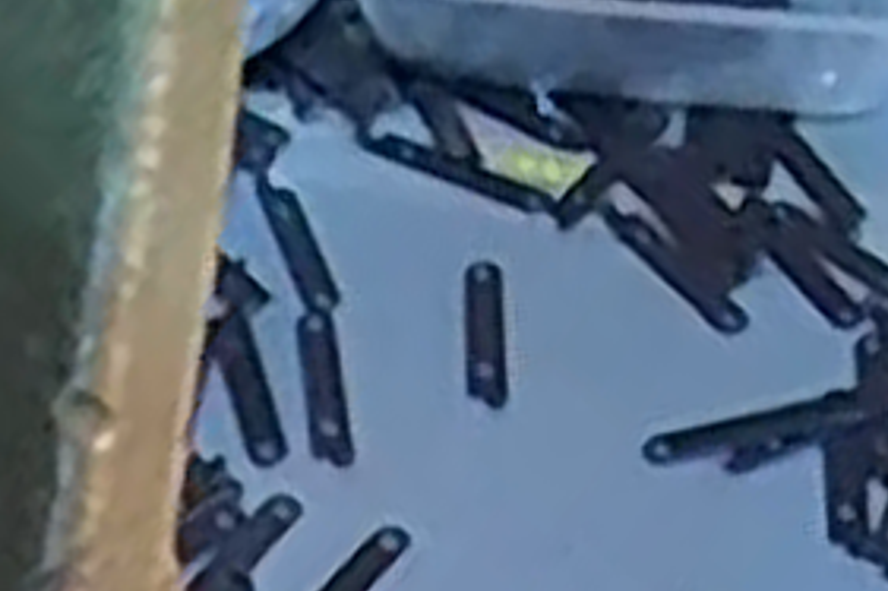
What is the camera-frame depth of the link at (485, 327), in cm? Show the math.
Opposite edges: (483, 261), (488, 409)
Real size parallel to the image plane: about 3.4 cm
Size in the image = sqrt((488 - 483)^2 + (409 - 261)^2) = 148 px
Focal length: about 2400 px
Distance from the camera = focal length * real size / size in the image = 2400 * 3.4 / 148 = 55.1 cm
